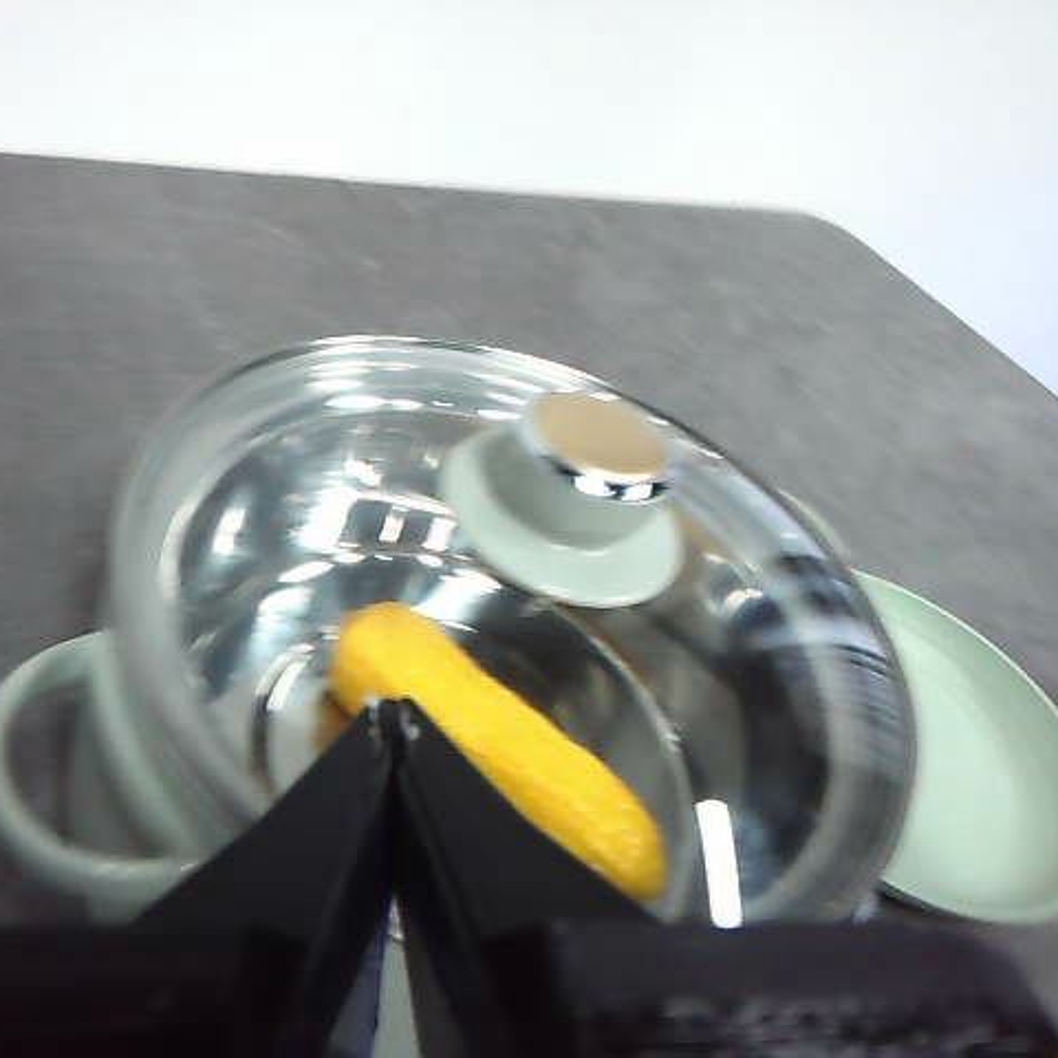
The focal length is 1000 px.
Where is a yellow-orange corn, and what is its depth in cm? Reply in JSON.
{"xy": [497, 739], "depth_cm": 32.1}
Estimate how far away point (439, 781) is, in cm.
10.6
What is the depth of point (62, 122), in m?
0.704
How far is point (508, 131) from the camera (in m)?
0.852
